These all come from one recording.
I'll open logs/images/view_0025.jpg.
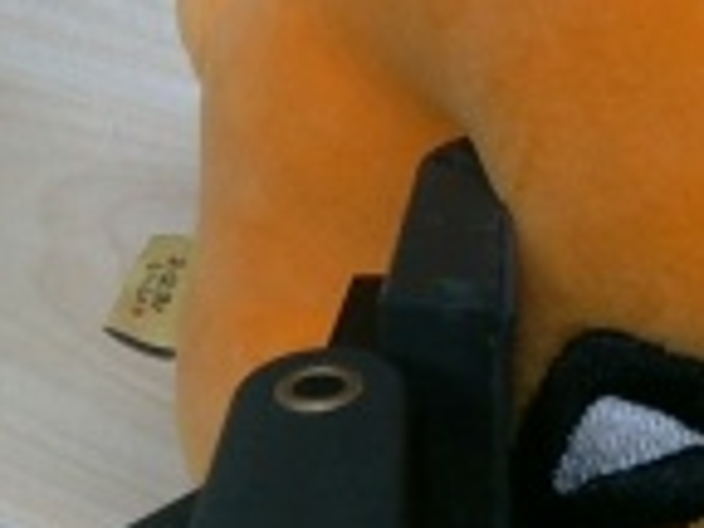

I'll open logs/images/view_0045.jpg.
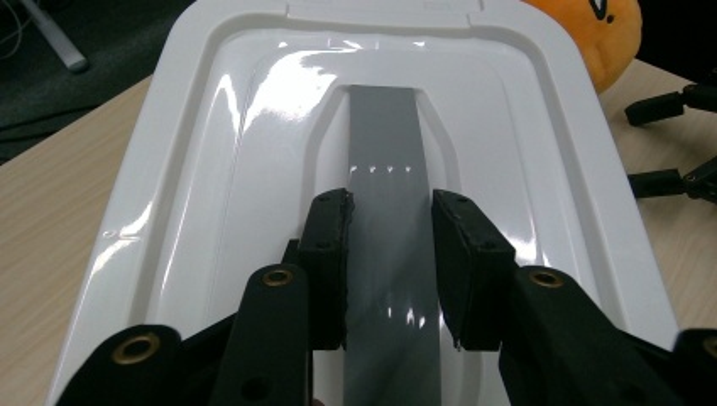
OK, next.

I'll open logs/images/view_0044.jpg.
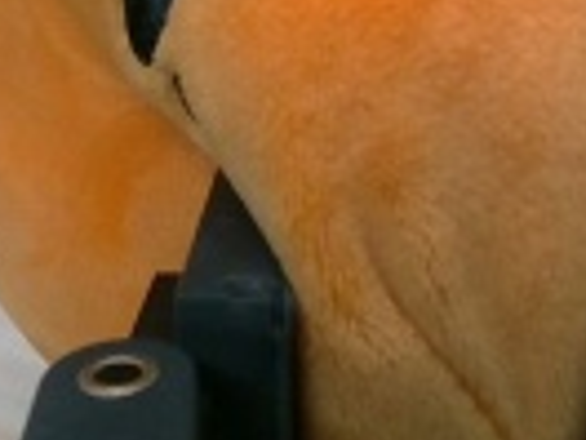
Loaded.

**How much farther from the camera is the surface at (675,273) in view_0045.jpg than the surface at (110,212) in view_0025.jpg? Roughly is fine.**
8 cm

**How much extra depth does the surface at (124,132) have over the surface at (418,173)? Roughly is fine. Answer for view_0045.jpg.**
24 cm

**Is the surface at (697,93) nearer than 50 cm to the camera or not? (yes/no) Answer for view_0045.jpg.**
Yes

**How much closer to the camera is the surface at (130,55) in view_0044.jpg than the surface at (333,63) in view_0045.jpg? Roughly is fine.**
12 cm

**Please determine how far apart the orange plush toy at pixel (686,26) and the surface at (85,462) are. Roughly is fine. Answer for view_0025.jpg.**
15 cm

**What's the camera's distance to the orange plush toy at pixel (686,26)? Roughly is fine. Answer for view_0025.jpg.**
7 cm

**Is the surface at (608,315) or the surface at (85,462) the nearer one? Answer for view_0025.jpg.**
The surface at (608,315)

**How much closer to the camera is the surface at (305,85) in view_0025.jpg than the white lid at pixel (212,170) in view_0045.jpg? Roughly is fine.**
7 cm

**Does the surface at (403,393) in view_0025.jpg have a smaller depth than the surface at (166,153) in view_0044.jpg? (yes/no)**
Yes

